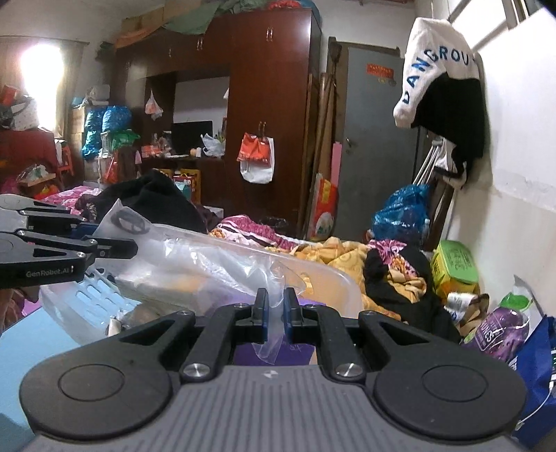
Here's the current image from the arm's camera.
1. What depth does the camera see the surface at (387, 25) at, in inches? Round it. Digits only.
76
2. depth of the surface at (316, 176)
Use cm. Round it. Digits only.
245
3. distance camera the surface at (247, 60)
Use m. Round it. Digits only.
2.04
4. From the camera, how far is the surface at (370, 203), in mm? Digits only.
2451
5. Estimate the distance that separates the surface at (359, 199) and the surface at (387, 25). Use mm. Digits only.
2030
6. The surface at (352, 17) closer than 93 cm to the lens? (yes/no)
No
